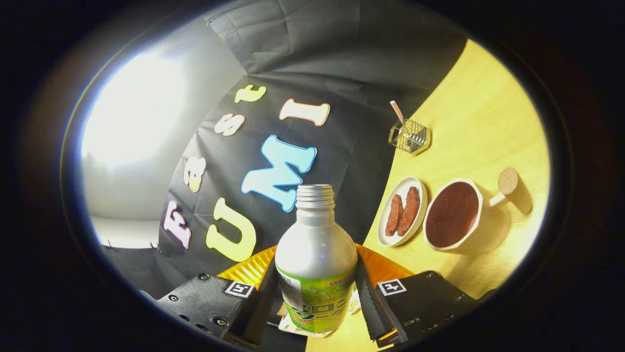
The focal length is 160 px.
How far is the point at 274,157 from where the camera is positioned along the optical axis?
0.71 meters

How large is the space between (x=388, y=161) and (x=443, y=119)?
0.40 meters

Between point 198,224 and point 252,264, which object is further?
point 198,224

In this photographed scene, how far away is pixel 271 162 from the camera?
0.70 metres

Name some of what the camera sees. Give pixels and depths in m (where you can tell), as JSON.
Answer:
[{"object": "wire holder", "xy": [410, 136]}, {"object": "wooden table", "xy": [488, 126]}, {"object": "white cup", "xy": [452, 214]}, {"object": "silver bottle", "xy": [316, 245], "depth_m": 0.096}, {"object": "small white plate", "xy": [385, 236], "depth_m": 0.315}, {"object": "pale patterned coaster", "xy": [354, 303]}]

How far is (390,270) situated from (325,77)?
1055 mm

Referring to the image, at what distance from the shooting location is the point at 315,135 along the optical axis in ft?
2.36

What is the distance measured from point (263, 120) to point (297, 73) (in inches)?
17.87

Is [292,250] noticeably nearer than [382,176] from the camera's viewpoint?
Yes

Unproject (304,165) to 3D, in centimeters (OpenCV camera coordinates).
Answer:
(-5.5, -8.6, 68.2)

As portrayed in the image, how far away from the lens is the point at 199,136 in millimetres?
840

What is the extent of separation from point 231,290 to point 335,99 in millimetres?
948

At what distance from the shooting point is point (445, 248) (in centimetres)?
7.9

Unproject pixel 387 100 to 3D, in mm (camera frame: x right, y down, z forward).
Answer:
(400, -536, 738)

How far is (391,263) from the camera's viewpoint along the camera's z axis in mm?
95

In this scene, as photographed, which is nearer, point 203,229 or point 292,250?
point 292,250

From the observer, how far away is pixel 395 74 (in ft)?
1.82

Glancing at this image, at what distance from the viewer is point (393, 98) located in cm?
70.2
